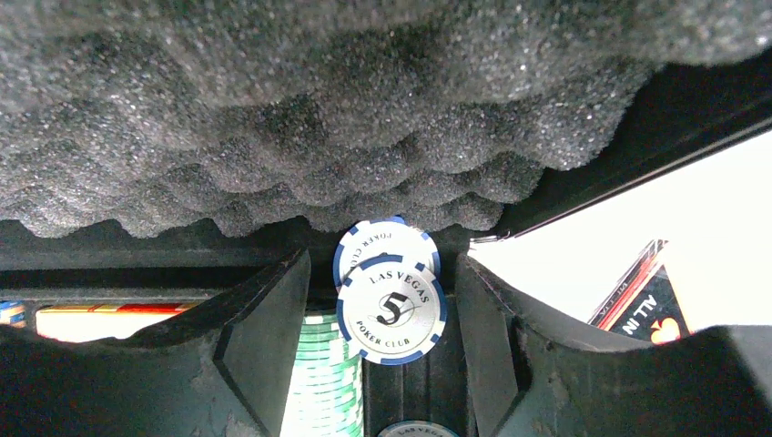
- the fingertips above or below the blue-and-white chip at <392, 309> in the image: above
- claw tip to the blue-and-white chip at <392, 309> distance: 2.3 cm
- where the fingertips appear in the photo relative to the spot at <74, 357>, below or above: above
